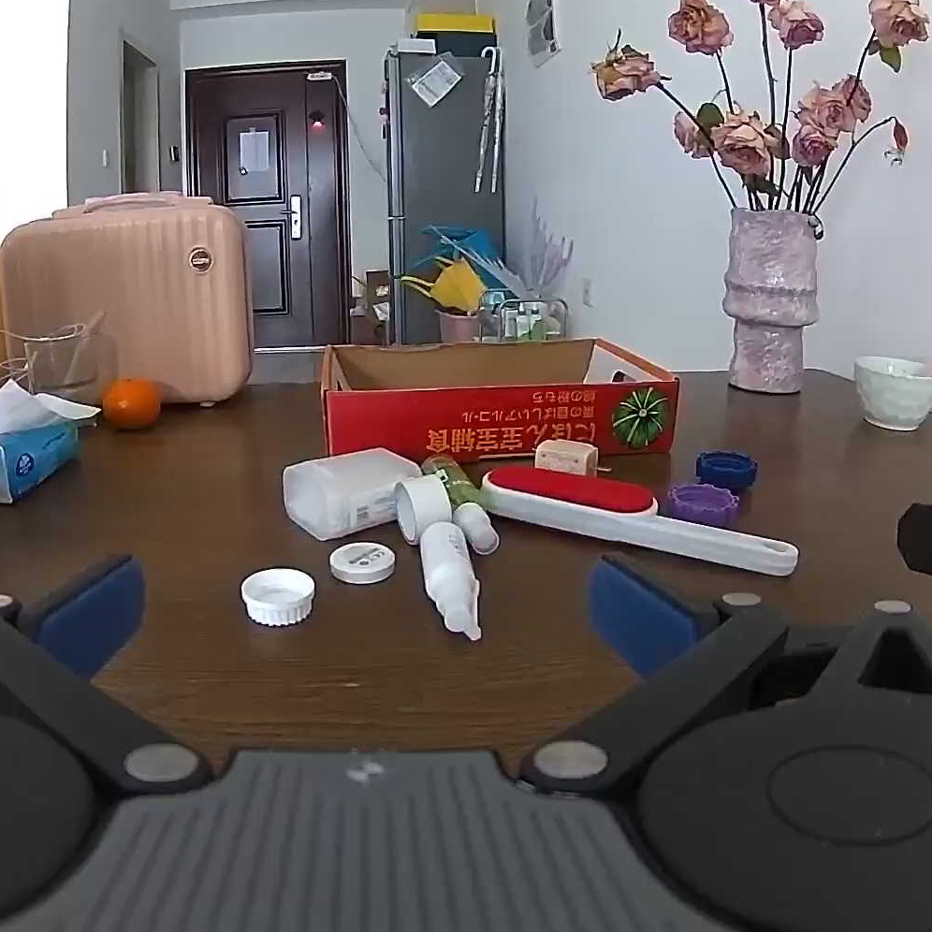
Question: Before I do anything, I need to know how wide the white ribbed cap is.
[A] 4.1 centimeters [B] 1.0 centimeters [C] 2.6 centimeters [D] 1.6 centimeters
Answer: [A]

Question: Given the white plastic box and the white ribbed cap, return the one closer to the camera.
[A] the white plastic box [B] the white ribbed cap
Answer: [B]

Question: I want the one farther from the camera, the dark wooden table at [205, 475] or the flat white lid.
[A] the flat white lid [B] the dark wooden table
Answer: [B]

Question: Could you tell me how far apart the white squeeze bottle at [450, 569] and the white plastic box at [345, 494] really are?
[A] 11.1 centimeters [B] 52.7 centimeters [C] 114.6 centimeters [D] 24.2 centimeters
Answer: [A]

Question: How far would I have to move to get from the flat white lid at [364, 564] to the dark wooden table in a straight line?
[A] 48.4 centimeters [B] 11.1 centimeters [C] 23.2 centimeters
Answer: [C]

